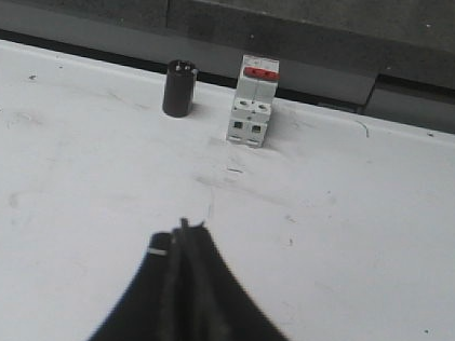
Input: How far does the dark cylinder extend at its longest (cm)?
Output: Approximately 5.8 cm
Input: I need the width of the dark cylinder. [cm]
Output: Approximately 2.8 cm
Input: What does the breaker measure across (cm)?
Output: Approximately 3.5 cm
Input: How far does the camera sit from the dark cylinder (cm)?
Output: Approximately 51.4 cm
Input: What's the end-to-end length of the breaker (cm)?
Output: Approximately 8.2 cm
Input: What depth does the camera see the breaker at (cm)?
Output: Approximately 48.5 cm
